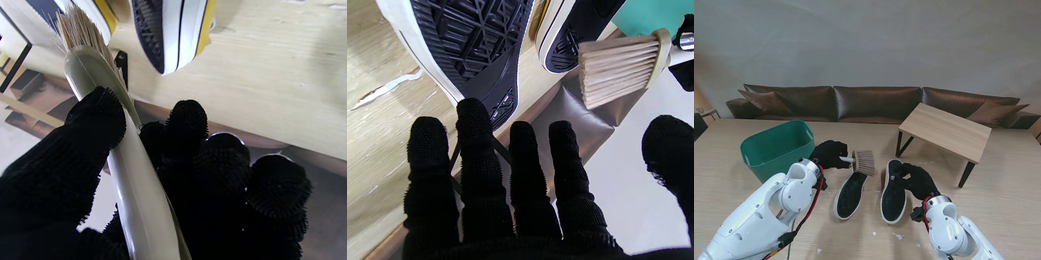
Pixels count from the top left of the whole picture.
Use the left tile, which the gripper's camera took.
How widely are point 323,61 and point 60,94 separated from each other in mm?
713

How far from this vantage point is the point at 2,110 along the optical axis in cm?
62.9

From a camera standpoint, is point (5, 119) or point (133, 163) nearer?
point (133, 163)

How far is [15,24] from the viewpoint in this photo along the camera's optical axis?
0.43 meters

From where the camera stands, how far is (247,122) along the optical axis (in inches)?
15.11

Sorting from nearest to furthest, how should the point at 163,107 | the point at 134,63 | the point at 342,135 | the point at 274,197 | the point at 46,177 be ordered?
the point at 46,177 < the point at 274,197 < the point at 342,135 < the point at 134,63 < the point at 163,107

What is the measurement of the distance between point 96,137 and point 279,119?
326mm

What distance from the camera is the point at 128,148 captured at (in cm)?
9.1

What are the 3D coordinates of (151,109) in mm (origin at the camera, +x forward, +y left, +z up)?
(536, 59, 55)

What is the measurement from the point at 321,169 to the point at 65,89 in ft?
2.44

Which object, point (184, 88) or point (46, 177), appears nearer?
point (46, 177)

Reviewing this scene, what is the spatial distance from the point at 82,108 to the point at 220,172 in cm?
6.2

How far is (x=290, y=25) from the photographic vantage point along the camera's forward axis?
17.6 centimetres

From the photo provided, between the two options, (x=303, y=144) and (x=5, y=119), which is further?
(x=5, y=119)

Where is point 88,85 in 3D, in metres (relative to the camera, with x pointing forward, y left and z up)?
(0.121, 0.053, 0.028)

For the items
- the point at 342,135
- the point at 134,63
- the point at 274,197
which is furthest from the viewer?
the point at 134,63

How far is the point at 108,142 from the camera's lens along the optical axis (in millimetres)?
77

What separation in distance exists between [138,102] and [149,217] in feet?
1.63

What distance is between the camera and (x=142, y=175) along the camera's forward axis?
0.09 meters

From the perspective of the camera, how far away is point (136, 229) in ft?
0.25

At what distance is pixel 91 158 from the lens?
68mm

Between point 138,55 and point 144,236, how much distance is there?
0.31 m

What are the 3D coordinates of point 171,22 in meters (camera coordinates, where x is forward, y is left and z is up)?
(0.135, 0.001, 0.071)
